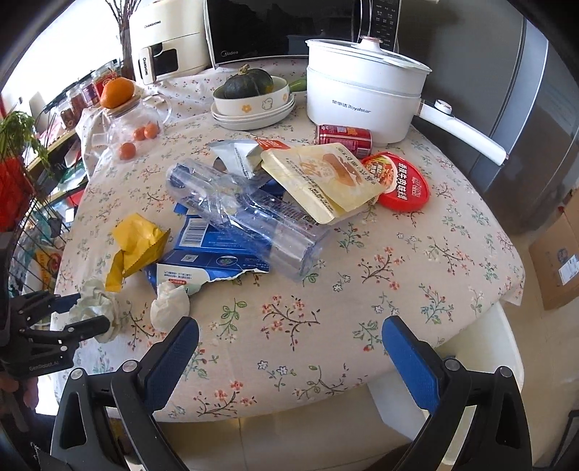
pixel x=220, y=127 compared to pixel x=178, y=230, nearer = pixel x=178, y=230
depth at pixel x=433, y=223 (inches) = 10.5
farther of pixel x=436, y=186 and pixel x=238, y=269 = pixel x=436, y=186
which nearer pixel x=356, y=283 vs pixel x=466, y=217 = pixel x=356, y=283
